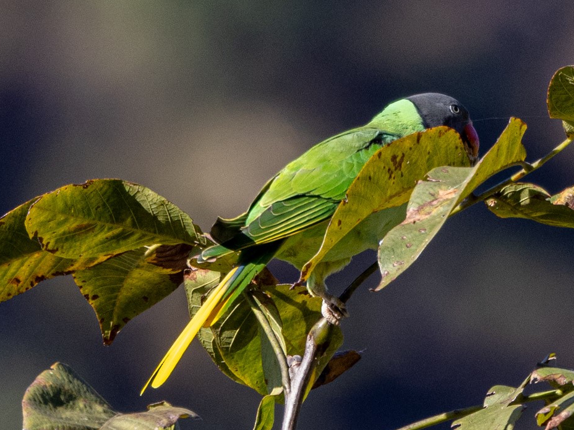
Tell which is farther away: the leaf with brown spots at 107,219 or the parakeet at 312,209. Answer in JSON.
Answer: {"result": "parakeet"}
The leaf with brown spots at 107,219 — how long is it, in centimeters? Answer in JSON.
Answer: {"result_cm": 9.1}
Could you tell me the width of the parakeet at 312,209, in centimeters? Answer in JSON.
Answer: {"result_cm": 7.5}
